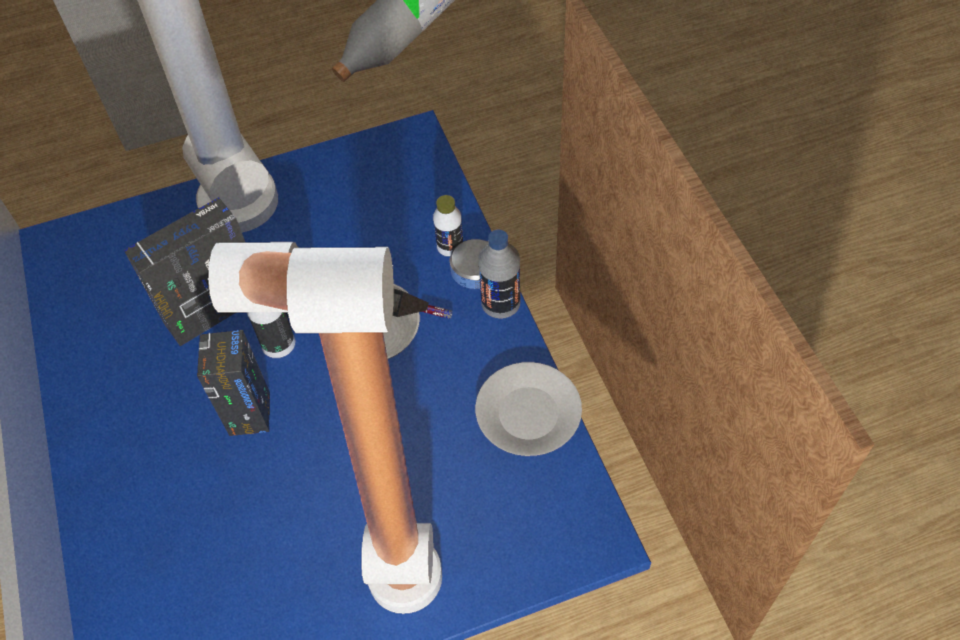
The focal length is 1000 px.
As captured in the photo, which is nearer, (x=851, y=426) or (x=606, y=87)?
(x=851, y=426)

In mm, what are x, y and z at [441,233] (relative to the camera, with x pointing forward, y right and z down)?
(1668, -64, -144)

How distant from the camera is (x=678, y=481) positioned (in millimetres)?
2090

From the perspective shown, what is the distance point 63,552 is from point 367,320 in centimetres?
81.2

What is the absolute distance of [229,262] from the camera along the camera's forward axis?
1091 mm

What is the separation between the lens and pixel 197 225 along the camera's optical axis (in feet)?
4.954

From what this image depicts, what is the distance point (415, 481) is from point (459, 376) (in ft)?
0.623

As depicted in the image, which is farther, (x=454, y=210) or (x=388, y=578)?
(x=454, y=210)

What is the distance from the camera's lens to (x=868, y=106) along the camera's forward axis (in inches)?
113.68

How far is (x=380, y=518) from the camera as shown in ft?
3.920

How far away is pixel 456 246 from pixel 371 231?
168 millimetres

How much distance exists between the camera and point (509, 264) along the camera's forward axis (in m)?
1.537

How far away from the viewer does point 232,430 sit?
152.4 cm

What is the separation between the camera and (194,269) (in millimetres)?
1533

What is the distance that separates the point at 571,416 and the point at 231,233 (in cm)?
58.9

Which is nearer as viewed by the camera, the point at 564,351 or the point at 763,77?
the point at 564,351

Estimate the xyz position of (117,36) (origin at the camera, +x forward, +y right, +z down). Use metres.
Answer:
(2.599, -0.941, -0.736)

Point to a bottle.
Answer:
(499, 276)
